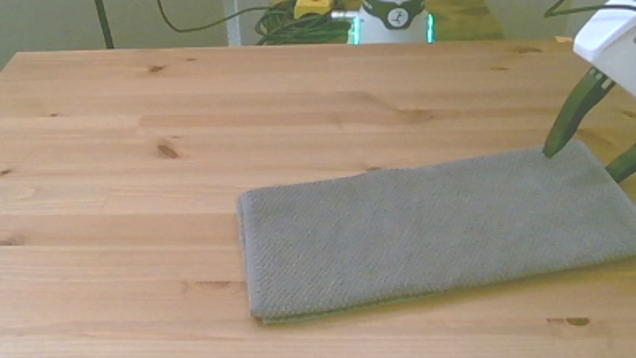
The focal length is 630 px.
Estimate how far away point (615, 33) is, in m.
0.589
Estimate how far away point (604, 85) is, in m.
0.623
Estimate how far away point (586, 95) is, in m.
0.630
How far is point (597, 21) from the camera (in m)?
0.609
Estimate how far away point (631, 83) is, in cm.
61.9
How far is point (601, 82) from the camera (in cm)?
62.1
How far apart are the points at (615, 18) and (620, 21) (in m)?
0.007
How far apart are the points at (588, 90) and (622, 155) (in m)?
0.106
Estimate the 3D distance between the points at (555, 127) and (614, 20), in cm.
12.6
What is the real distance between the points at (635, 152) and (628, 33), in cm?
14.8
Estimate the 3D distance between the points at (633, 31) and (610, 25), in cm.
2.4
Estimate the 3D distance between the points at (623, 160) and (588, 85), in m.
0.108
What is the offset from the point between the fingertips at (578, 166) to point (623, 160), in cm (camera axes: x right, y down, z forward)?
5.1, -0.7, 0.4
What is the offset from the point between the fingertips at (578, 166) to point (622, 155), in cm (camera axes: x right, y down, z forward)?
5.1, -1.1, 0.9
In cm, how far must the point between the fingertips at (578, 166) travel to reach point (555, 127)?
5.5
